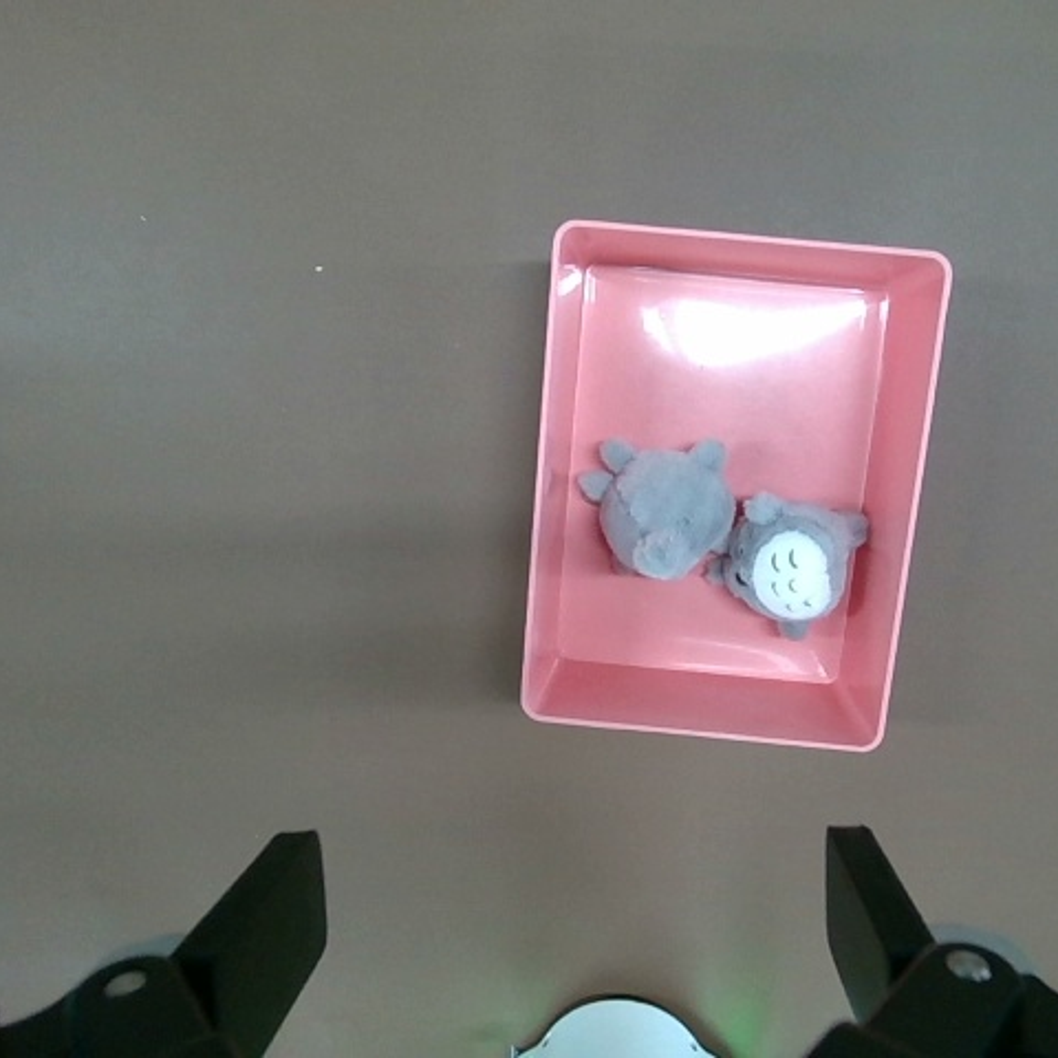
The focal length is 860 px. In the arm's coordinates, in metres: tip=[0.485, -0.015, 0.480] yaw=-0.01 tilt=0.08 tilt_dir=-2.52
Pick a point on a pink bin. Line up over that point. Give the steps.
Pink bin: pixel (549, 472)
Spot straight below the gripper: (647, 522)
Gap right in the picture ≈ -0.065 m
Gap up in the picture ≈ 0.032 m
Picture right, in the arm's axes = (cos(yaw), sin(yaw)) = (cos(-0.01), sin(-0.01)) = (1.000, -0.010)
Picture up, in the arm's axes = (-sin(yaw), cos(yaw)) = (0.010, 1.000)
Move = gap right × picture right + gap up × picture up = -0.065 × (1.000, -0.010) + 0.032 × (0.010, 1.000) = (-0.065, 0.033) m
New position = tip + move = (0.485, -0.015) + (-0.065, 0.033) = (0.420, 0.018) m
Length of the move = √((-0.065)² + 0.033²) = 0.073 m
Lined up before the move (within 0.02 m)? 0.073 ≥ 0.02, so no
